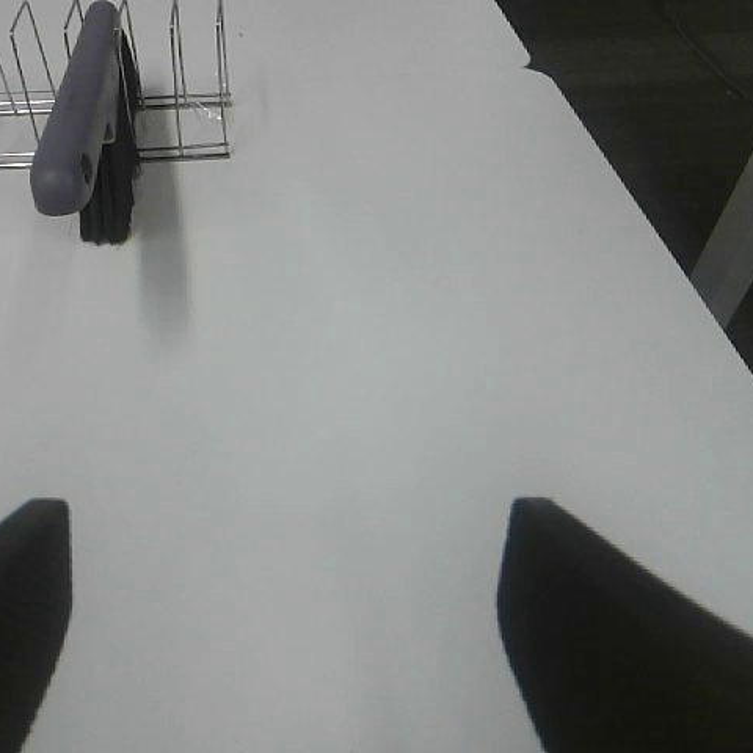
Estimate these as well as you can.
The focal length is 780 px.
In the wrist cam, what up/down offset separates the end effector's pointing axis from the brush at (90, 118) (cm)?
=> Approximately 3.5 cm up.
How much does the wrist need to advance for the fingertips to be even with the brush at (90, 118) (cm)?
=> 36.3 cm.
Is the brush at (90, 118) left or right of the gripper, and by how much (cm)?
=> Around 10.3 cm to the left.
